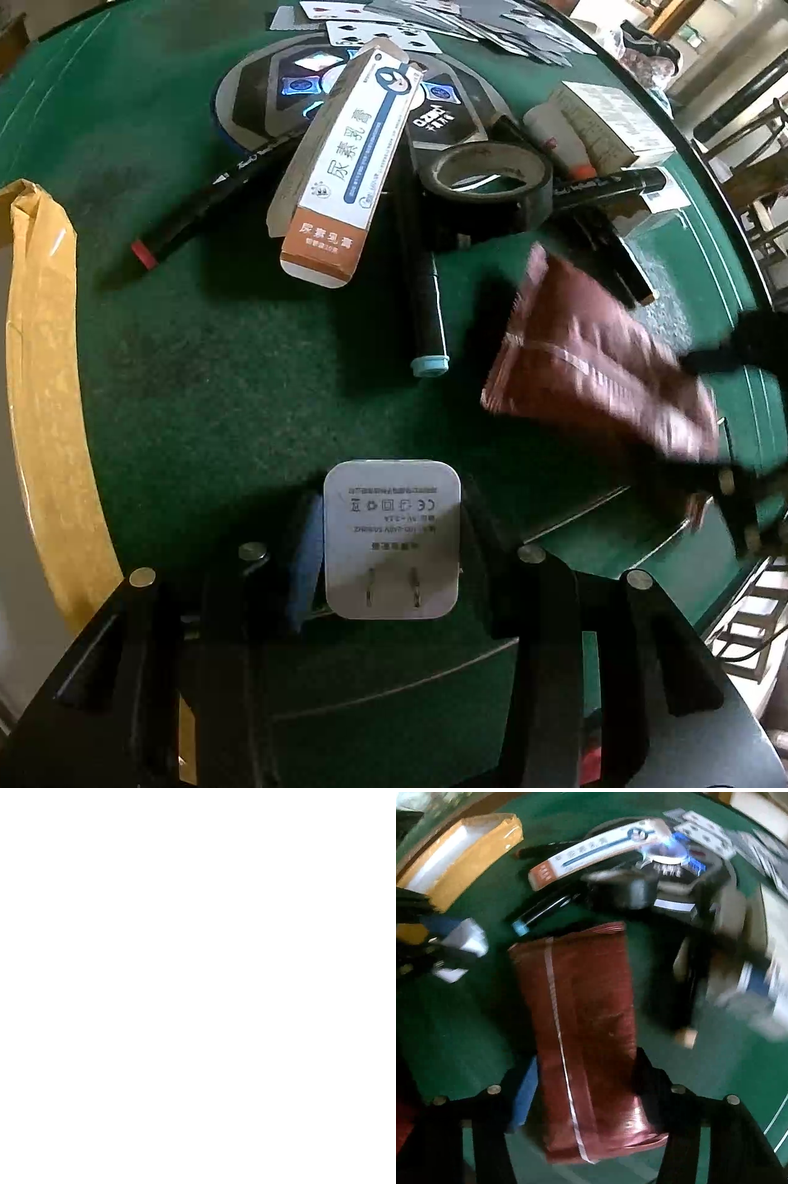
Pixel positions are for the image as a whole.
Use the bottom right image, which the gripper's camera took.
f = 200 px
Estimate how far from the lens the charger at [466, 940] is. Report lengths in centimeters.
Around 13.2 cm.
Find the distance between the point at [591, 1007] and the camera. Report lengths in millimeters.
Approximately 109 mm.
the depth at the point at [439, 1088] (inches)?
4.9 in from the camera.
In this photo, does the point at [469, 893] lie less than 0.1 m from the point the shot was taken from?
nope
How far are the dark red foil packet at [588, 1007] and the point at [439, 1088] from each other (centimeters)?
Somewhere around 16.3 cm.
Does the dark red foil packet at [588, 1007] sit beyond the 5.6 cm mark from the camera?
yep
